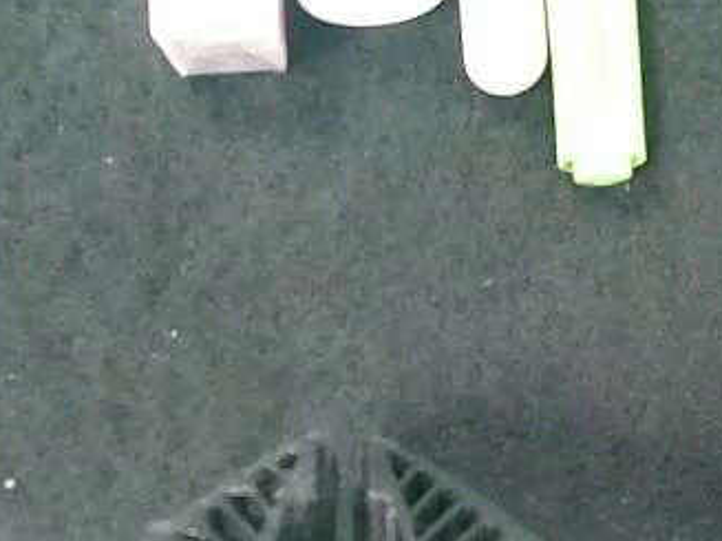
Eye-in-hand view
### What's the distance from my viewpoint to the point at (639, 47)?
Close to 150mm.

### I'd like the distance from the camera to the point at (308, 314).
Looks like 149mm.

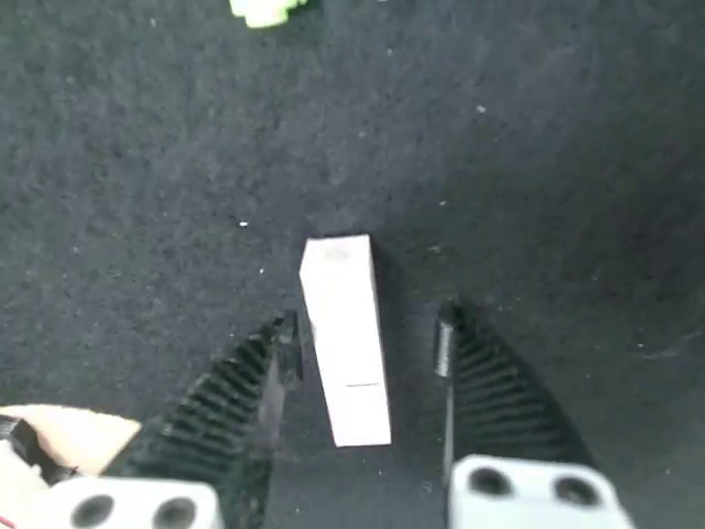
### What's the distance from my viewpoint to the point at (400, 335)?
Close to 135mm.

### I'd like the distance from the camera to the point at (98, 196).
Looks like 126mm.

